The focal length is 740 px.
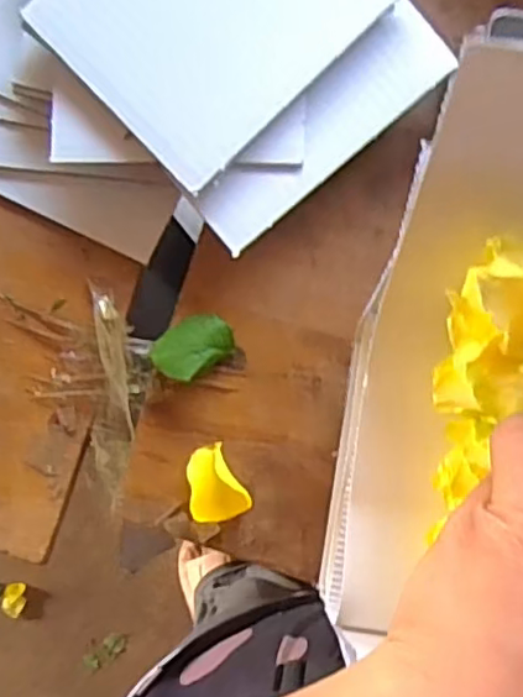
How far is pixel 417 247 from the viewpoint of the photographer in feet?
0.896

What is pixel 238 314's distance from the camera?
0.443 m

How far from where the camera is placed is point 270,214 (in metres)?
0.425

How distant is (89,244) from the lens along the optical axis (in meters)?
0.452

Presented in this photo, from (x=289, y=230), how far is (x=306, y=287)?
0.033 m

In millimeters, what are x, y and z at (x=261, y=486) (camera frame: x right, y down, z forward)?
(-1, 83, 429)

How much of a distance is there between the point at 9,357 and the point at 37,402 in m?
0.032

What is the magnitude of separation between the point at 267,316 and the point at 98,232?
0.362 ft

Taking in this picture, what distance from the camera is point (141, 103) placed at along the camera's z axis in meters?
0.421

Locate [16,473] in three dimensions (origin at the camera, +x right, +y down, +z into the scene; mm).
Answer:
(-148, 77, 432)

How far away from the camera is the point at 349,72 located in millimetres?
436

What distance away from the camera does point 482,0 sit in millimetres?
474

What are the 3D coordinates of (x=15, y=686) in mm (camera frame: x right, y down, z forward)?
(-424, 581, 1169)

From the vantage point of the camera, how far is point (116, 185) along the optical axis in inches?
17.66

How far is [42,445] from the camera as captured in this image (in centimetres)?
43.2
